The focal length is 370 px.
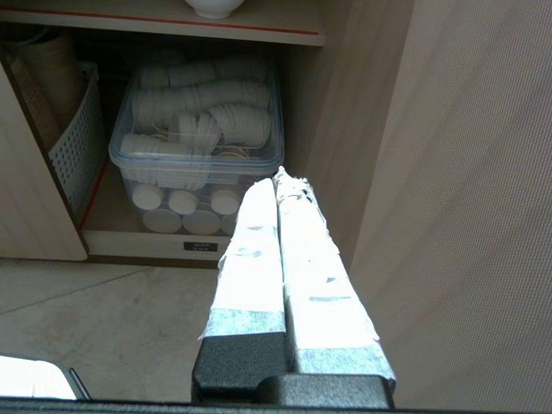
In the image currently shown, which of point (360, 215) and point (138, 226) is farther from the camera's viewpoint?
point (138, 226)

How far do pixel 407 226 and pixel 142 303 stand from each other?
624 millimetres

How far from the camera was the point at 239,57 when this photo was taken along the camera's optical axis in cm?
86.3

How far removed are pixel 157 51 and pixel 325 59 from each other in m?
0.505

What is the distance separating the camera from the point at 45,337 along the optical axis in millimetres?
686

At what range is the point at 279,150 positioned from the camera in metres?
0.651

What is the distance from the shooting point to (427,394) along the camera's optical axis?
0.297 metres

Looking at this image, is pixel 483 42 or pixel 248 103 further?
pixel 248 103

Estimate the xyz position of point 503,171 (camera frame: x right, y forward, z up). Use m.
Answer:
(0.128, 0.217, 0.020)

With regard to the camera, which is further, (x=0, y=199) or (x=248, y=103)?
(x=248, y=103)

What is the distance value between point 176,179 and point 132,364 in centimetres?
36.3

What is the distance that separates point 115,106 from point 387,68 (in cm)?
79.9

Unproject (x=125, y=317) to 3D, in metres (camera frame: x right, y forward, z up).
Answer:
(-0.312, 0.738, -0.227)

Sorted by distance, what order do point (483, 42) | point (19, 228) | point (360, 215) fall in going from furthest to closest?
point (19, 228) > point (360, 215) > point (483, 42)

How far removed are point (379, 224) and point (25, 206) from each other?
23.23 inches

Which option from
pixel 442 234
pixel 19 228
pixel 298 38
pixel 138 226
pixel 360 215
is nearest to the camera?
pixel 442 234

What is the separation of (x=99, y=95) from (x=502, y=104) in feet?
2.737

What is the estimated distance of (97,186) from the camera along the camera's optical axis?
0.849 m

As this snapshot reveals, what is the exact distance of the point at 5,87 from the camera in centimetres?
43.2

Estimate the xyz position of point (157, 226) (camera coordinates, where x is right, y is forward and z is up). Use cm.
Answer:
(-25.1, 76.8, -4.2)

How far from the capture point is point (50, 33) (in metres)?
0.660

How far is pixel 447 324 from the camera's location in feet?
0.887

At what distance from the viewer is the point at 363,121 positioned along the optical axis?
380 mm
